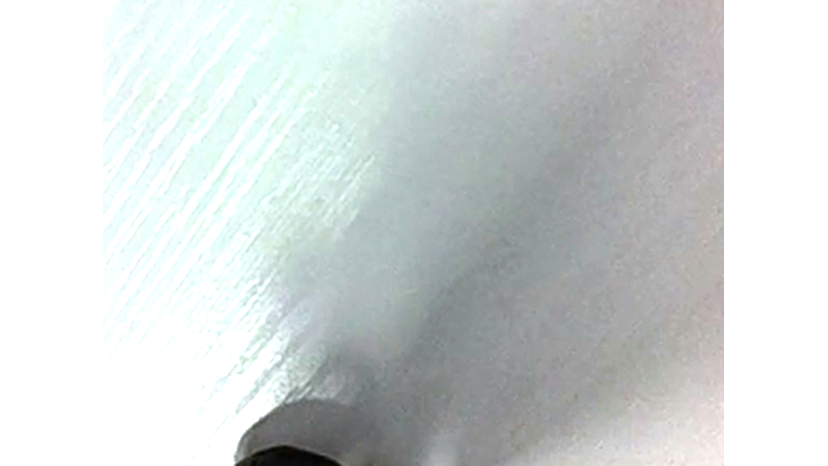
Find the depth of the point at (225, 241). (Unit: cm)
10 cm.
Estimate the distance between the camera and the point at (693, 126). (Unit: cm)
9 cm.
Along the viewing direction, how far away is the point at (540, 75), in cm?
9 cm.
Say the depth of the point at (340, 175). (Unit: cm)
9 cm.
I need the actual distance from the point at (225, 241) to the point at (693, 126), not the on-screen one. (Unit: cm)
6 cm.
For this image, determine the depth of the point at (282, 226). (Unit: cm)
10 cm.
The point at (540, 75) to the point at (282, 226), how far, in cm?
4 cm.
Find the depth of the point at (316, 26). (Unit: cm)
9 cm.
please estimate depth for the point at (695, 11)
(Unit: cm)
8 cm.
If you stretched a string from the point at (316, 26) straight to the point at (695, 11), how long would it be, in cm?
5 cm.
